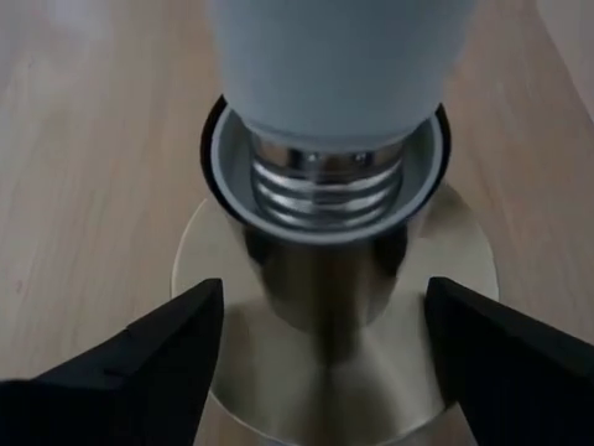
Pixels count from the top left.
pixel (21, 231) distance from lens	15.7 cm
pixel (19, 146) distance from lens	17.7 cm
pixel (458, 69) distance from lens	17.1 cm
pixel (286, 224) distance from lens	7.3 cm
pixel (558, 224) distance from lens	13.6 cm
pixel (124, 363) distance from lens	6.1 cm
